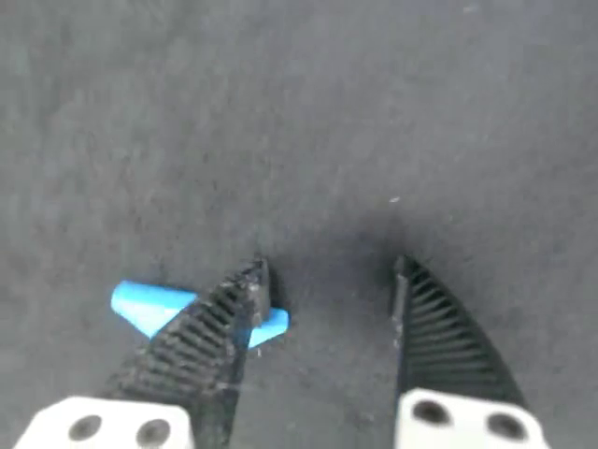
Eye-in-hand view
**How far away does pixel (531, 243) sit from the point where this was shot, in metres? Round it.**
0.13

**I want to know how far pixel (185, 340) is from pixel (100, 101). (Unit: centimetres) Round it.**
6

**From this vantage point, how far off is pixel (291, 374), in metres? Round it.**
0.14

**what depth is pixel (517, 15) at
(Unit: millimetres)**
102

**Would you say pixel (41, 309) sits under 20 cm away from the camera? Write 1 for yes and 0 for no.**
1

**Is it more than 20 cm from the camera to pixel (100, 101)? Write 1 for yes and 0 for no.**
0

